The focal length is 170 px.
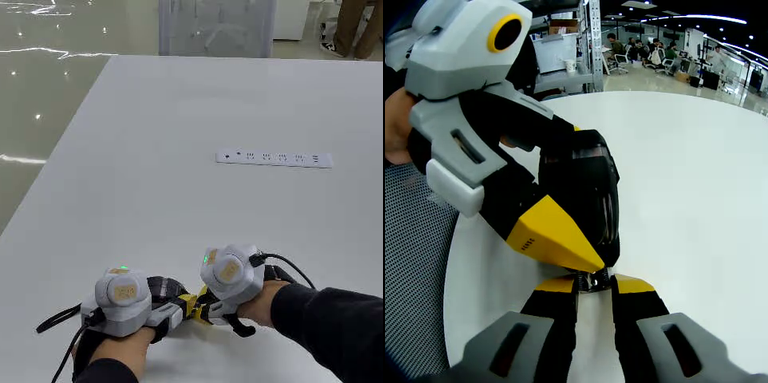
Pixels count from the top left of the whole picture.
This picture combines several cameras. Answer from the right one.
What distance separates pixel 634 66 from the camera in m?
3.527

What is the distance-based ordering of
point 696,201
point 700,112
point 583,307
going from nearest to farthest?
1. point 583,307
2. point 696,201
3. point 700,112

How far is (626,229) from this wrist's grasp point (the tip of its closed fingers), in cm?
4.9

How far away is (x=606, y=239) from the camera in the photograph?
9.5 centimetres

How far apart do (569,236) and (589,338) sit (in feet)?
0.292

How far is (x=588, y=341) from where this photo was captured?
0.287 feet

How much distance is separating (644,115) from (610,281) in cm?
29.6

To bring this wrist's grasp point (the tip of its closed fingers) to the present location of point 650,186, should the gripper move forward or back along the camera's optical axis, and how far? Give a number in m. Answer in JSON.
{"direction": "forward", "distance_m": 0.049}

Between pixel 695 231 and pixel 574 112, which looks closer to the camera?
pixel 695 231

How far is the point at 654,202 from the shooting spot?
158 mm

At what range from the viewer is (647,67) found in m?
3.408

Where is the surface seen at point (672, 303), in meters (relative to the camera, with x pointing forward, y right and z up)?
(0.095, 0.073, -0.087)

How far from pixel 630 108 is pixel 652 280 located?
0.315 metres

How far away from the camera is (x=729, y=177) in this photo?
0.534ft

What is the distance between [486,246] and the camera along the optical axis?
15.2 centimetres

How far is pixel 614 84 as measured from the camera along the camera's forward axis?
2.514 m

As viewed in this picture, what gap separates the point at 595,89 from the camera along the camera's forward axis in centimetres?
75.8

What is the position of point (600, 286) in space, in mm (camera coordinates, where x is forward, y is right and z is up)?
(103, 15, -66)

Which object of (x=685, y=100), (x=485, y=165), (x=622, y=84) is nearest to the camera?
(x=485, y=165)

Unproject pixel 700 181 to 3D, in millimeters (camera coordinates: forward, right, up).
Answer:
(166, 149, 13)

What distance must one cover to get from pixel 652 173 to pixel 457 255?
9.69 inches

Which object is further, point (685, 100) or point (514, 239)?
point (685, 100)

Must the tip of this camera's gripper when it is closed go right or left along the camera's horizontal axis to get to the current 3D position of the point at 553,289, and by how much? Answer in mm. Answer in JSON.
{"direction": "left", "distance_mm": 28}

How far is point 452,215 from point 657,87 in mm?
3291

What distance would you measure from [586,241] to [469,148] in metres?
0.073

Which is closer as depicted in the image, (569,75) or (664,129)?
(664,129)

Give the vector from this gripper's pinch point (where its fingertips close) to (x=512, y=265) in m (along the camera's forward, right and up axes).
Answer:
(0.013, -0.073, -0.001)
